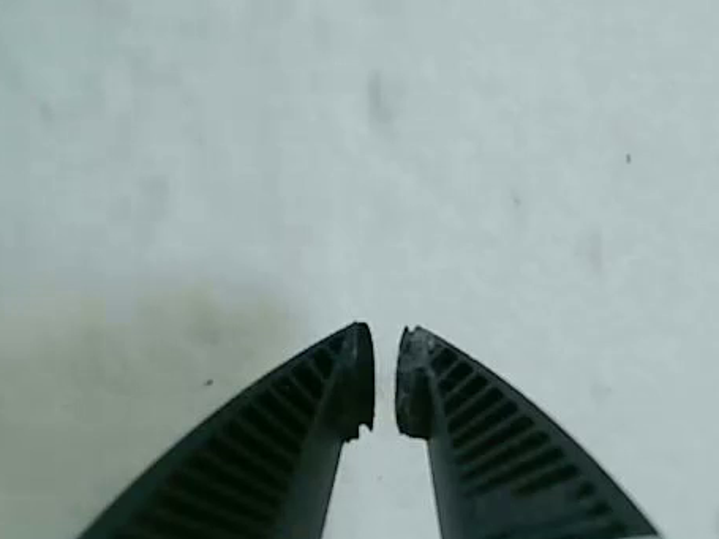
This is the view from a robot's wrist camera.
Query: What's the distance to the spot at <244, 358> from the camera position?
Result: 14.6 cm.
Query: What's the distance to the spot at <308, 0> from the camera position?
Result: 16.0 cm.
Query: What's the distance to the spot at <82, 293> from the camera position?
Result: 14.0 cm.
